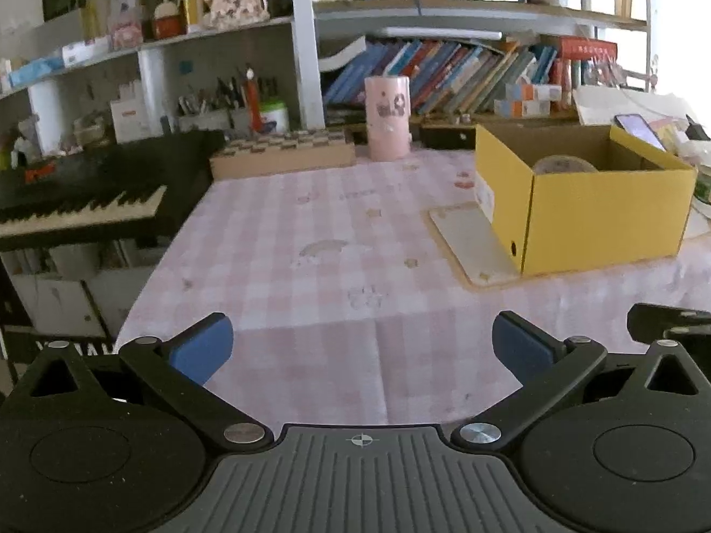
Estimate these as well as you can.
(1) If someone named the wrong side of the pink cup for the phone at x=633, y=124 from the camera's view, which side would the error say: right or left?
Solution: Left
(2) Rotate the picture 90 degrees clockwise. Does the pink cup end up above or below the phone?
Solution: Above
